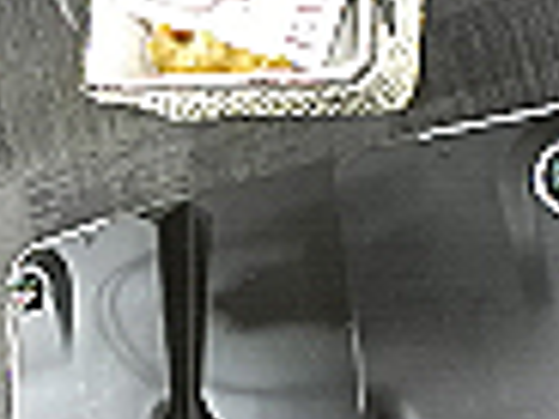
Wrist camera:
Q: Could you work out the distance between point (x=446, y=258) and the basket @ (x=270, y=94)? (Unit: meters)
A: Approximately 0.302 metres.
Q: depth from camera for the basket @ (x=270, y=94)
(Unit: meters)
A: Approximately 0.606 metres.
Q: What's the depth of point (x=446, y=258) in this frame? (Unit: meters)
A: Approximately 0.393 metres.
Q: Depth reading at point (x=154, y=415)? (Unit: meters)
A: Approximately 0.496 metres.
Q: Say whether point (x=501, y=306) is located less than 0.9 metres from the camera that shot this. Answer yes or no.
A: Yes.
